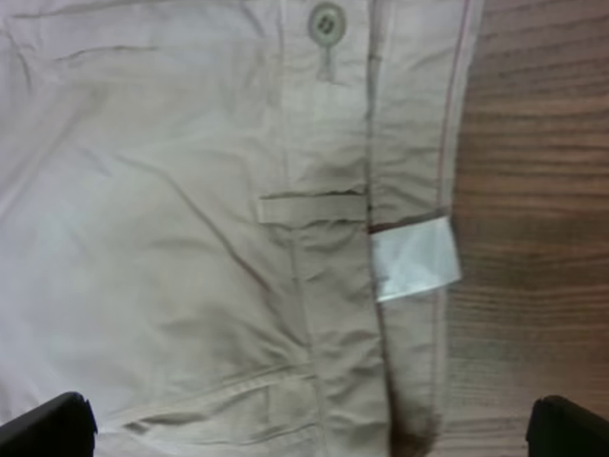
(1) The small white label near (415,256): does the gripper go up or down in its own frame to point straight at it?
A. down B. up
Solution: A. down
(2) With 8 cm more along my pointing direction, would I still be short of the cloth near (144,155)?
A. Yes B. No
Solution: A. Yes
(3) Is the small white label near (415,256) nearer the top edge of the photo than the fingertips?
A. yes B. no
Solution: A. yes
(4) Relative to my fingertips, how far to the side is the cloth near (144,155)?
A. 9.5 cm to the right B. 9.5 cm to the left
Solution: B. 9.5 cm to the left
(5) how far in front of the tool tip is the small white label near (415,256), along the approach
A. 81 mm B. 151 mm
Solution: B. 151 mm
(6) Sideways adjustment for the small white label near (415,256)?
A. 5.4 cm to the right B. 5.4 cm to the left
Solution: A. 5.4 cm to the right
